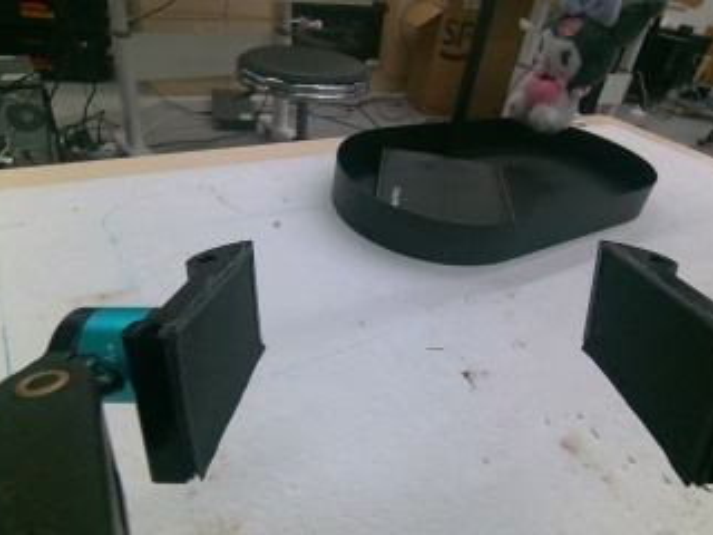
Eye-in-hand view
Guess how far the tray at (489, 235) is from the lens. I need it in centimetres. Return JSON.
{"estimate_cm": 28.7}
Let me know the depth of the spot at (150, 331). I need it in centimetres. Return JSON.
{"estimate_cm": 7.4}
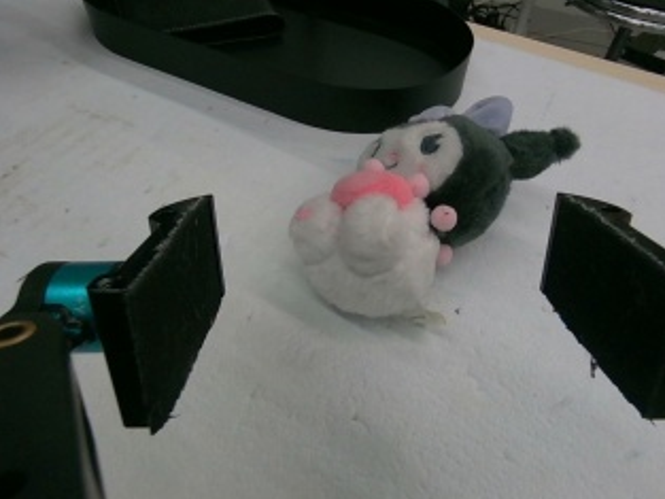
Guess how far the spot at (661, 69) is from the lens. I need it in centimetres. Return JSON.
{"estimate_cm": 164.5}
Let me know the depth of the small plush toy at (396, 228). I need it in centimetres. Return JSON.
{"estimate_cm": 15.2}
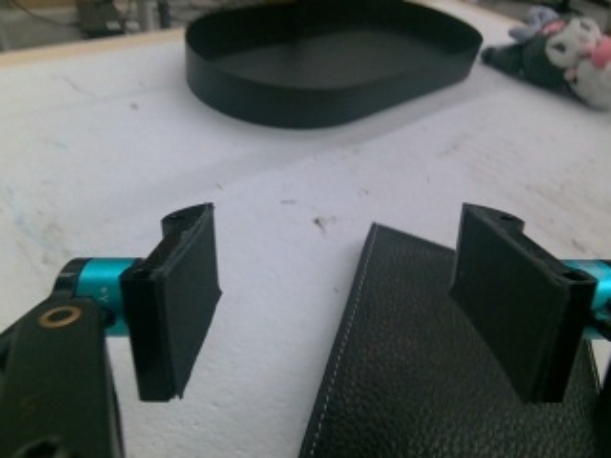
Guess how far the wallet at (457, 382) is from the lens. I need it in centimetres. Return JSON.
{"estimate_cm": 15.1}
Let me know the depth of the tray at (325, 58). I need it in centimetres. Return JSON.
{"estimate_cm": 37.7}
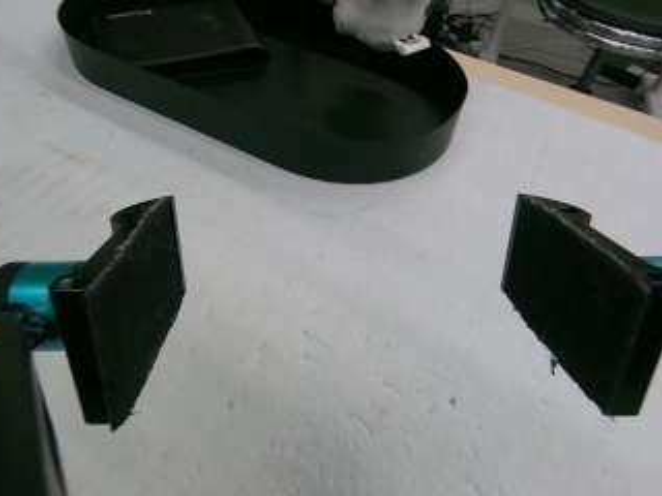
Guess how far the tray at (356, 156) is from the lens. I need it in centimetres. Return JSON.
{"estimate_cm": 24.2}
Let me know the depth of the spot at (466, 25). I need it in centimetres. Return JSON.
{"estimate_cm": 180.8}
